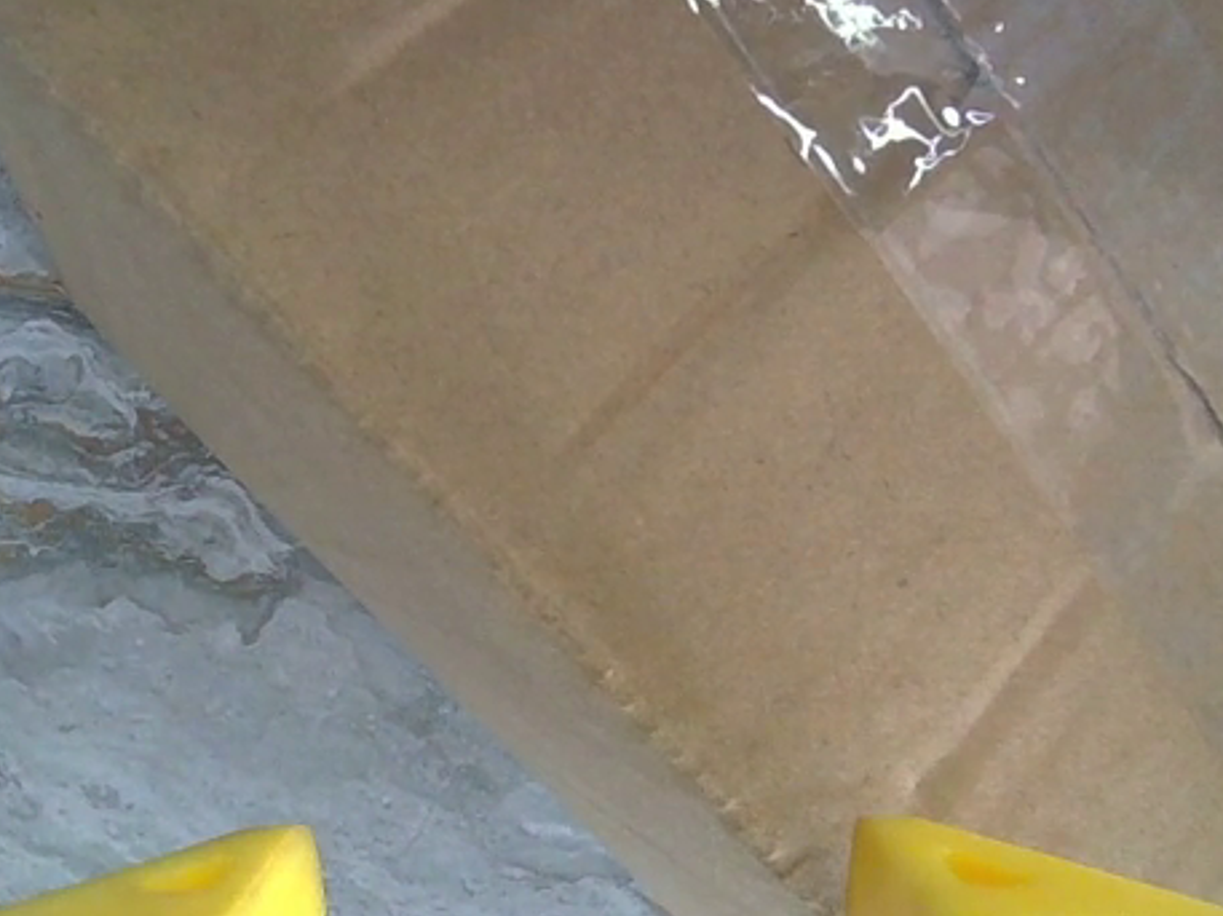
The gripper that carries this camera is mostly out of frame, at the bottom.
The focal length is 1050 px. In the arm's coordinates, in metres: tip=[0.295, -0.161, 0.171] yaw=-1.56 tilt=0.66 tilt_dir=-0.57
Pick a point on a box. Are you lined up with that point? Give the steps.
Box: at (959, 494)
Going straight down, the gripper lands at: (304, 700)
Error right in the picture ≈ 0.035 m
Error up in the picture ≈ 0.035 m
Picture right, in the arm's axes = (cos(yaw), sin(yaw)) = (cos(-1.56), sin(-1.56)) = (0.011, -1.000)
Picture up, in the arm's axes = (-sin(yaw), cos(yaw)) = (1.000, 0.011)
Move = error right × picture right + error up × picture up = 0.035 × (0.011, -1.000) + 0.035 × (1.000, 0.011) = (0.035, -0.035) m
Goal = tip + move = (0.295, -0.161) + (0.035, -0.035) = (0.330, -0.196) m
Distance to move = √(0.035² + (-0.035)²) = 0.049 m
Lined up (within 0.02 m)? 0.049 ≥ 0.02, so no
